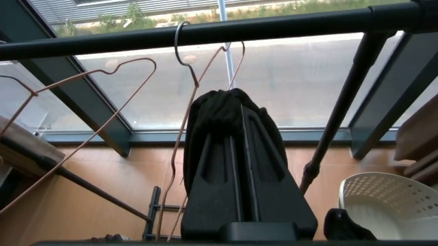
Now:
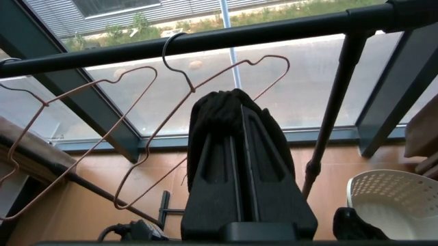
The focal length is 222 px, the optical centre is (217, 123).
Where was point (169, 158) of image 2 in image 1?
[161, 153]
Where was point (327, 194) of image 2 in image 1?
[318, 194]
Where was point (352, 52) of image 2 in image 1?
[370, 53]
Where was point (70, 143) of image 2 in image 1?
[58, 134]
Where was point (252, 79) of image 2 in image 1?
[247, 76]
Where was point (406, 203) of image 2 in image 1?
[394, 206]
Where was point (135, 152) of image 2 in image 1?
[126, 145]
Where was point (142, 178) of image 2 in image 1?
[133, 173]
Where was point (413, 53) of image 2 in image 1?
[410, 58]
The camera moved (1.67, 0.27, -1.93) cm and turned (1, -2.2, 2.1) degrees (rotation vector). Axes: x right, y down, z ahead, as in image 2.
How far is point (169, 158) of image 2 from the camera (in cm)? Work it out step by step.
Match in image 1: (161, 153)
Lens distortion: small
Without the rotation = (161, 153) rotated by (-1, 2.2, -2.1) degrees = (171, 159)
Parallax in x = 171 - 169 = 2 px, too small to triangulate
Depth by eye ≈ 165.1 cm
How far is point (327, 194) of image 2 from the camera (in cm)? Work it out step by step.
Match in image 1: (318, 194)
Lens distortion: small
Without the rotation = (318, 194) rotated by (-1, 2.2, -2.1) degrees = (332, 196)
Parallax in x = 332 - 327 = 5 px, too small to triangulate
Depth by eye ≈ 124.4 cm
